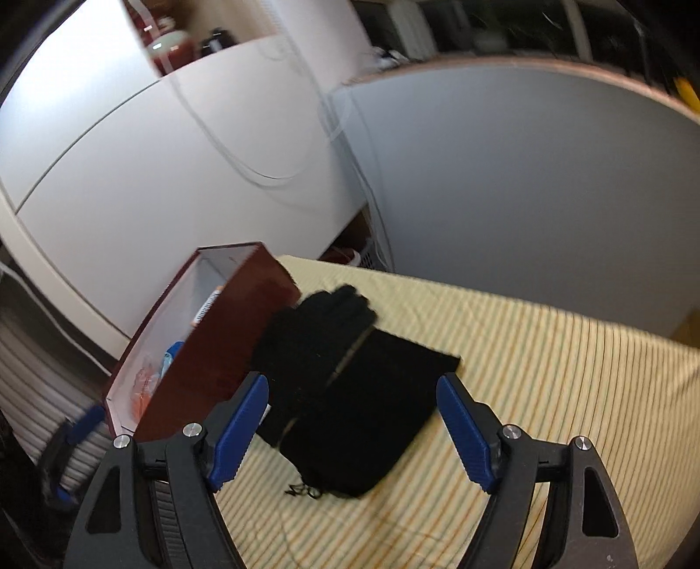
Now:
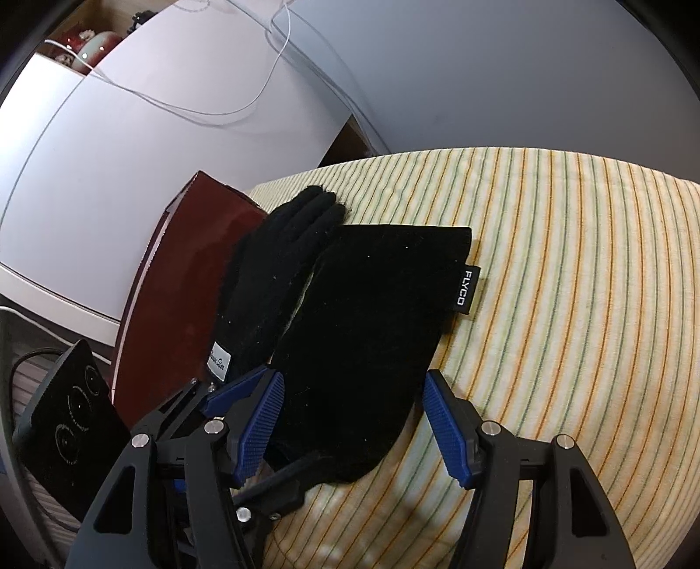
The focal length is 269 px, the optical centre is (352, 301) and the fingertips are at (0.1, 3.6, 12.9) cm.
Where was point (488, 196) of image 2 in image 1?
[477, 332]
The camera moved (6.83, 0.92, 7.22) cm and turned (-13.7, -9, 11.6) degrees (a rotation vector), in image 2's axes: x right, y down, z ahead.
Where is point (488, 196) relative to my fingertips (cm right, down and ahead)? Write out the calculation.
Match in image 1: (477, 332)
Lens distortion: large, but it mostly cancels out here
With the camera's turn undone = (477, 332) rotated by (13.7, 9, -11.6) degrees = (532, 234)
Shift in x = 532 - 488 = 44 px
Pixels from centre = 532 - 352 = 180 px
Depth = (focal length · move right - pixels from centre · move ahead) / shift = (269 · 6.83 - 180 · 7.22) / 44 = (1837.27 - 1299.6) / 44 = 537.67 / 44 = 12.2 cm
Right of the camera ≈ 7.3 cm
Down from the camera ≈ -5.6 cm
From the fingertips = (right, down, depth) - fingertips = (7.3, -5.6, 12.2) - (0.1, 3.6, 12.9) = (7.2, -9.2, -0.7) cm
Between the fingers? no
